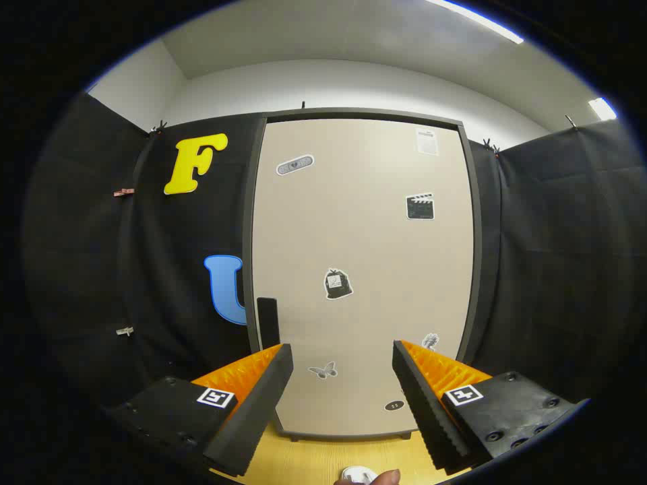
(1) Depth to point 503,322, please.
Solution: 76.5 cm.
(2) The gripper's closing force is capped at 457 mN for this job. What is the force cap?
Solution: The closing force is capped at 457 mN.
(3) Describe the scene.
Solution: A gripper with two black and orange jaws faces a large beige panel with a dark frame, decorated with several stickers. Black fabric hangs on both sides, with a yellow letter F and a blue letter shape on the left. Part of a hand and a small white object are visible at the bottom.
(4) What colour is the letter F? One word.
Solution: Yellow
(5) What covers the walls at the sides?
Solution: Black fabric curtains
(6) Say the depth of the point at 361,269.
Solution: 31.6 cm.
